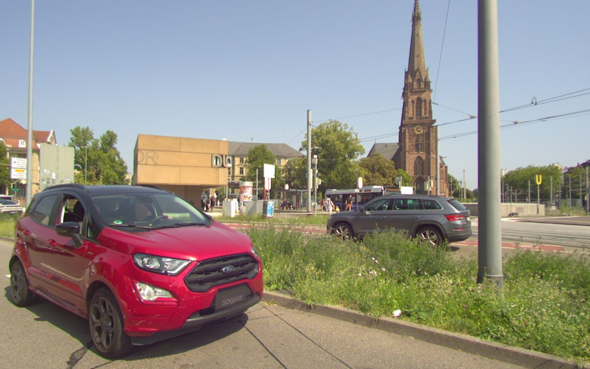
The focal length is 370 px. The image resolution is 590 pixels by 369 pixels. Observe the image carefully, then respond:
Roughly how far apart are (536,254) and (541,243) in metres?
0.31

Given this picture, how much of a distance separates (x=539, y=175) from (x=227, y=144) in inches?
1353

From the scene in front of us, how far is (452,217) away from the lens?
10879 mm

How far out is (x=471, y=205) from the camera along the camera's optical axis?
10.7m

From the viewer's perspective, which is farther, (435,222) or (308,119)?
(308,119)

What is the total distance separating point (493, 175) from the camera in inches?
207

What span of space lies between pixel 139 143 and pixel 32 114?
21442mm

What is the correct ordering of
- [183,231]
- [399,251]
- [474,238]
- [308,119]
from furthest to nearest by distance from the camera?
[308,119] → [474,238] → [399,251] → [183,231]

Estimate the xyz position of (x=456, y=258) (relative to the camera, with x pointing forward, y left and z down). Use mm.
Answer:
(6715, -2840, 1274)

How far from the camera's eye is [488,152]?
17.6 feet

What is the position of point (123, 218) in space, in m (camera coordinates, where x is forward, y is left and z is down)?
(5.05, 2.41, 0.46)

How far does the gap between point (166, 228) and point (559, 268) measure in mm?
5775

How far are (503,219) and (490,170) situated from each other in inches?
26.0

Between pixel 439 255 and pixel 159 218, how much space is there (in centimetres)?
462

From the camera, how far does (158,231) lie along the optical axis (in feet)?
12.4

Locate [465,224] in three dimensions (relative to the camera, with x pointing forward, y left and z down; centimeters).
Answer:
(1069, -476, 110)

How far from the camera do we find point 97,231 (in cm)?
353

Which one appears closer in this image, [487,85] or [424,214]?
[487,85]

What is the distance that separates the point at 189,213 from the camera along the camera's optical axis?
4.79 metres

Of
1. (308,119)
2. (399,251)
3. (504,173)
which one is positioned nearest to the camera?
(504,173)

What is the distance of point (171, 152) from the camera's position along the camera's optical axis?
36.7 meters

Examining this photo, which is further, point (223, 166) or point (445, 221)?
point (223, 166)

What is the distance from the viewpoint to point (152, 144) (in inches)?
1413
